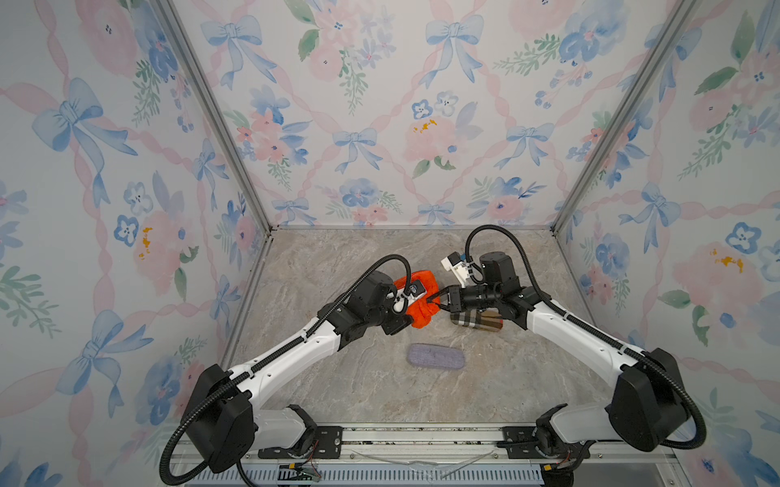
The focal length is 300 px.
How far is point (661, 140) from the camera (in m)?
0.797
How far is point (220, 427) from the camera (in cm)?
40.3
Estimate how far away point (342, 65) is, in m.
0.823
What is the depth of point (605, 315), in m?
0.995
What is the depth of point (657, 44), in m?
0.757
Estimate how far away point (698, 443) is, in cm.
41.2
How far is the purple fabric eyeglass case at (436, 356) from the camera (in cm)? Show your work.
Physical span ≈ 17.1 cm
Edges: (406, 353), (466, 359)
Apparent span = √((466 - 406)² + (359 - 353)²) = 60 px
Depth = focal length · physical span / apparent span = 300 · 17.1 / 60 = 85.5 cm
